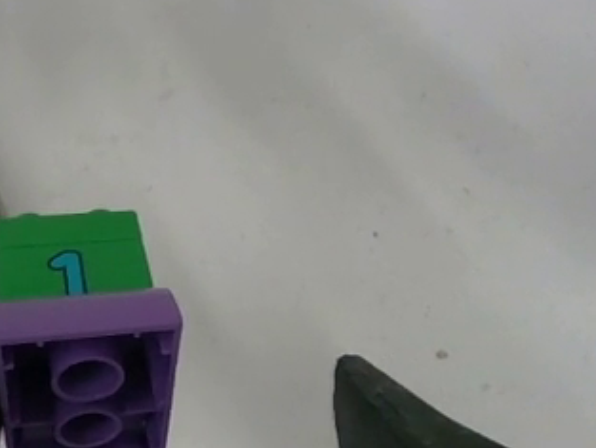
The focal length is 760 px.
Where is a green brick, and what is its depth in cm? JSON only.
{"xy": [99, 244], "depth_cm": 15.2}
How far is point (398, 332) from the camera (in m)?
0.364
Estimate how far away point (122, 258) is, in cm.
14.9
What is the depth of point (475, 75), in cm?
36.6
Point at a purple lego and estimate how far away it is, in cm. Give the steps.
Location: (86, 363)
Edges: (4, 411), (169, 397)
Apparent span = √((169 - 4)² + (411 - 397)²) = 166 px
Physical span ≈ 3.0 cm
Distance from the camera = focal length × physical span / apparent span = 760 × 3.0 / 166 = 13.7 cm
